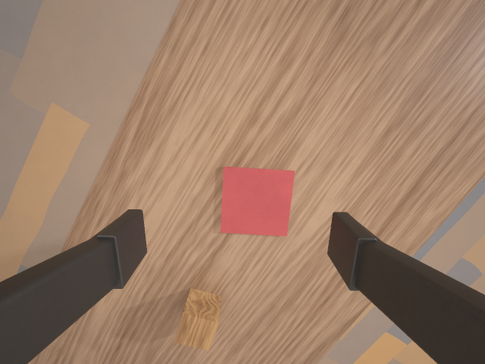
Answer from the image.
Distance of the point at (318, 197) from the lens? Report lengths in inches. Number only. 8.3
distance camera the block near (199, 320)
Report lengths in inches. Number only. 8.0
How far do you reckon the block near (199, 320) is from the tile near (256, 201)? Report lengths in inches. Number only. 4.5
What's the camera's distance to the tile near (256, 201)? Report lengths in inches. Number only. 8.2
Tell me how far into the scene the point at (338, 41) sits, measured from the camera. Report lengths in inches. Number only. 7.1
I want to know how far the point at (62, 121) is from the point at (366, 145). Report lengths in inches. Number only. 10.0
Give me the range from the camera to the point at (62, 121). Report lengths in inches. Number only. 7.6
